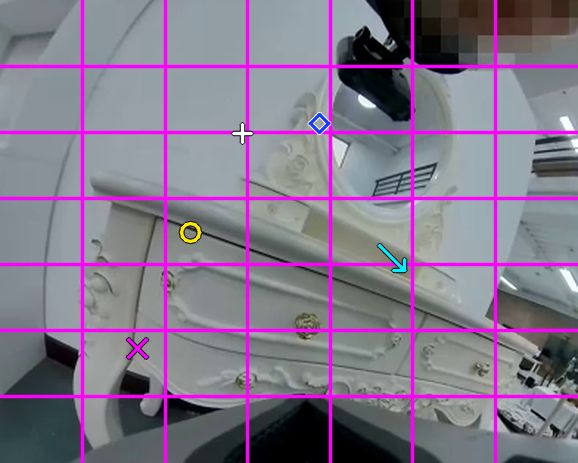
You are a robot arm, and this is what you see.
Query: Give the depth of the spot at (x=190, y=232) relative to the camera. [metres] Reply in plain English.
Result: The spot at (x=190, y=232) sits 0.225 m from the camera.
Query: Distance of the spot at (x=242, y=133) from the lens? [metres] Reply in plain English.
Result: The spot at (x=242, y=133) sits 0.659 m from the camera.
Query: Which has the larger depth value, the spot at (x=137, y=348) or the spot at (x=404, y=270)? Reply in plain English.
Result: Of the spot at (x=137, y=348) and the spot at (x=404, y=270), the one farther from the camera is the spot at (x=404, y=270).
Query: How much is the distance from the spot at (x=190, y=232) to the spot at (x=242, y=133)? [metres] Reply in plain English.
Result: Taking depth into account, the spot at (x=190, y=232) and the spot at (x=242, y=133) are 0.523 m apart.
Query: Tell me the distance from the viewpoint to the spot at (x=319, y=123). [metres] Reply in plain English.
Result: From the viewpoint of this photo, the spot at (x=319, y=123) is 0.643 m away.
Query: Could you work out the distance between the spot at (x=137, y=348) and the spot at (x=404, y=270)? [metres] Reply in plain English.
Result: distance from the spot at (x=137, y=348) to the spot at (x=404, y=270) is roughly 0.679 m
